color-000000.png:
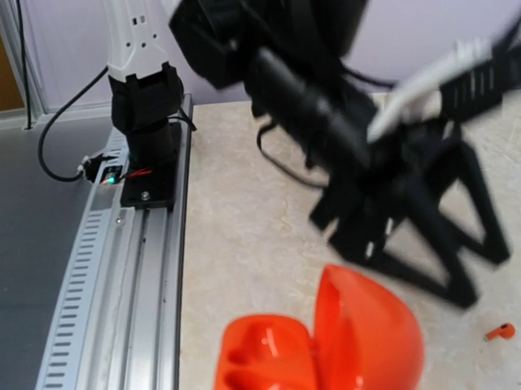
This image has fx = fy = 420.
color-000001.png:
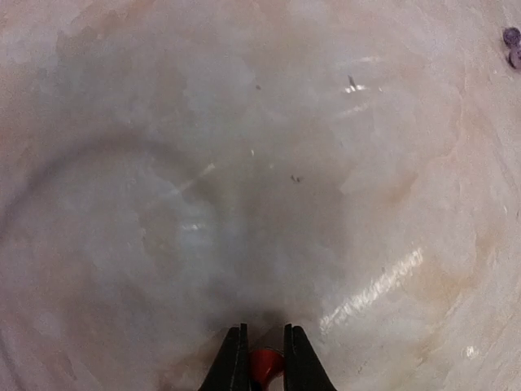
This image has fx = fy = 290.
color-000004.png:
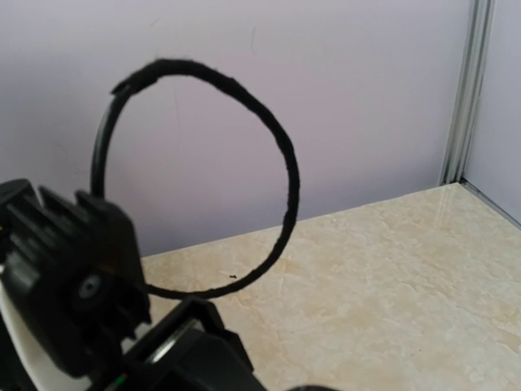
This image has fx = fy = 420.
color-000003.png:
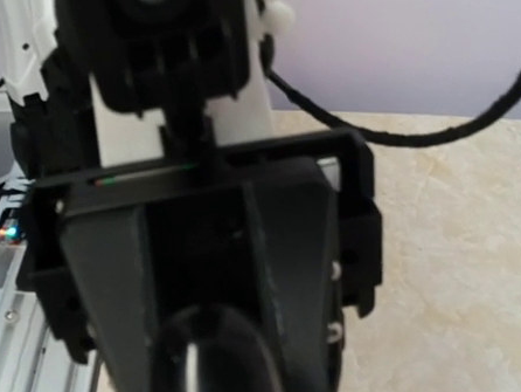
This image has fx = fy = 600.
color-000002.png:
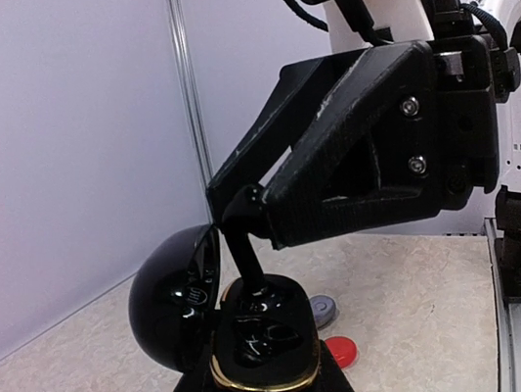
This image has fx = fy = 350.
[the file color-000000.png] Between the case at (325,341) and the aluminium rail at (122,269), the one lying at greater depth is the aluminium rail.
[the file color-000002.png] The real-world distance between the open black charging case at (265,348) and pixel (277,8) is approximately 32.2 in.
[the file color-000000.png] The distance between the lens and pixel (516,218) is 18.6 in.
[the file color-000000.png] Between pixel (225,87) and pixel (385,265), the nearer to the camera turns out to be pixel (385,265).
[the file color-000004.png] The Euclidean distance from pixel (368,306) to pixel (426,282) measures 3.9 in.
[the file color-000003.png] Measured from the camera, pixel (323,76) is 27.9 in away.
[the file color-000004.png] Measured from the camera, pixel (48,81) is 19.6 in away.
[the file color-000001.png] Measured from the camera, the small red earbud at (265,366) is 3.2 in away.
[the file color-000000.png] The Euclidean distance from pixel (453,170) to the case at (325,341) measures 8.0 in.
